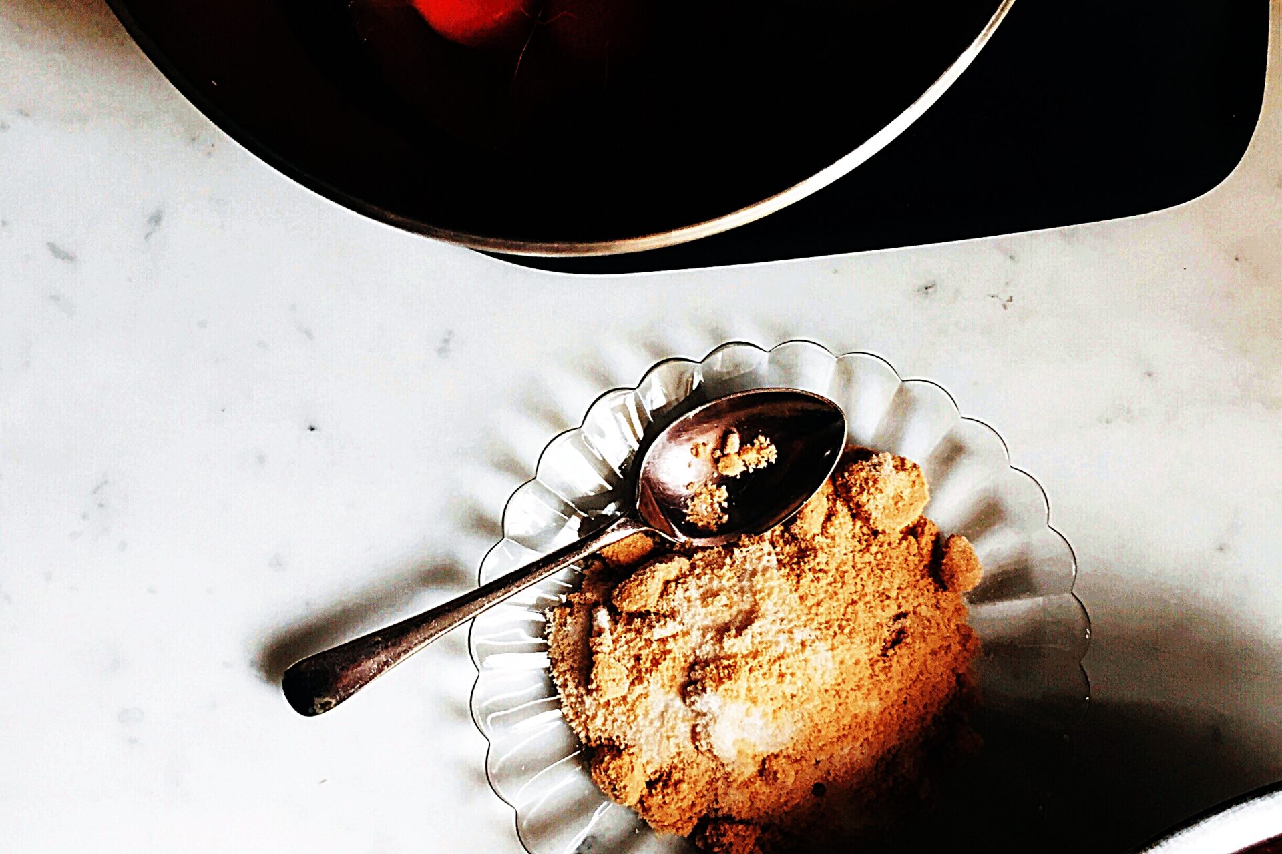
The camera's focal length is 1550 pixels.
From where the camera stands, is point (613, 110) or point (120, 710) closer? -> Looks like point (613, 110).
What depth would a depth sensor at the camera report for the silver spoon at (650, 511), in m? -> Roughly 0.366 meters.
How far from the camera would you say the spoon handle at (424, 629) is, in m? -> I'd say 0.360 meters.
